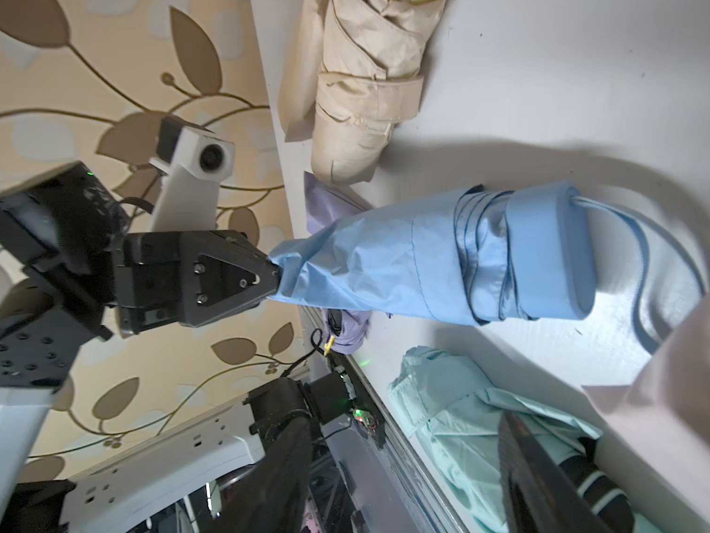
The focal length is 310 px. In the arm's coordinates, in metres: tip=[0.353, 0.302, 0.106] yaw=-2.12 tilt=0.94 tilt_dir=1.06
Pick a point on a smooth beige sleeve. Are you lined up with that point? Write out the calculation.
Smooth beige sleeve: pixel (310, 47)
Where the gripper would land, going straight down: (569, 312)
Offset right in the image ≈ -0.182 m
Offset up in the image ≈ 0.106 m
Image right, in the arm's axes = (cos(yaw), sin(yaw)) = (cos(-2.12), sin(-2.12)) = (-0.522, -0.853)
Image up, in the arm's axes = (-sin(yaw), cos(yaw)) = (0.853, -0.522)
Move = offset right × image right + offset up × image up = -0.182 × (-0.522, -0.853) + 0.106 × (0.853, -0.522) = (0.185, 0.100) m
Goal = tip + move = (0.353, 0.302) + (0.185, 0.100) = (0.538, 0.402) m
Length of the move = √(0.185² + 0.100²) = 0.210 m
Lined up (within 0.02 m)? 0.210 ≥ 0.02, so no
